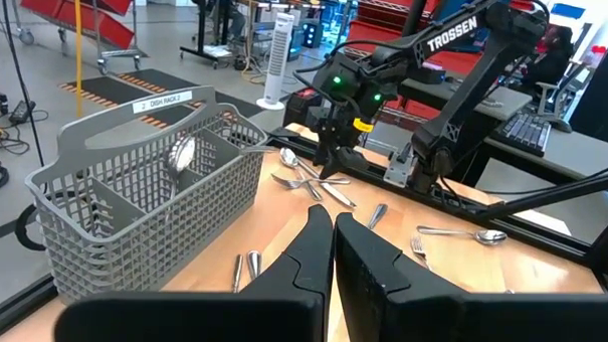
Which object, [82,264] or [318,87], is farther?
[318,87]

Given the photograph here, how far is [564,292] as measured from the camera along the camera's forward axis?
561mm

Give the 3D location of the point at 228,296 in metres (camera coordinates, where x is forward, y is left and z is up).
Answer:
(0.036, 0.008, -0.014)

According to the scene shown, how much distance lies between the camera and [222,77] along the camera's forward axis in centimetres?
378.0

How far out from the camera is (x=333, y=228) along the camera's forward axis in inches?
3.71

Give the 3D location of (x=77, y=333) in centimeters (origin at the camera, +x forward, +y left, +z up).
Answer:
(3.6, 2.5, -1.8)

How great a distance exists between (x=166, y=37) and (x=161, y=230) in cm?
512.2

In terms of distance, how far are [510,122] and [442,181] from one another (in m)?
0.603

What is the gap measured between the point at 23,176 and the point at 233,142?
6.144ft

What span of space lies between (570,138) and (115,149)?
1.477 m

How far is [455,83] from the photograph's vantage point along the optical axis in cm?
121.4

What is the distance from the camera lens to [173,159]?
1.460ft

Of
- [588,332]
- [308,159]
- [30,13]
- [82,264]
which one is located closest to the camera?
[588,332]

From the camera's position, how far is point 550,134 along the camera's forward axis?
118.8 cm

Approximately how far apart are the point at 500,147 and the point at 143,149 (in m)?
1.019

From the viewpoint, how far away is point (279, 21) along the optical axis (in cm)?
311.2

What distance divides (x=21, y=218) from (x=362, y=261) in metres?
1.812

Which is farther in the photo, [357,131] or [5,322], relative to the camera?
[357,131]

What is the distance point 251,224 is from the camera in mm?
550

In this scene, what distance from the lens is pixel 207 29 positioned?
4.491m

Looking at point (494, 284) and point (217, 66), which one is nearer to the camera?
point (494, 284)

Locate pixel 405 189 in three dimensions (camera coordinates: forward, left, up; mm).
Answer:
(730, -228, -42)

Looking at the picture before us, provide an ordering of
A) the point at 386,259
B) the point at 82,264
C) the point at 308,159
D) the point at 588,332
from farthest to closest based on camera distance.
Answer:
the point at 308,159 > the point at 82,264 > the point at 386,259 > the point at 588,332
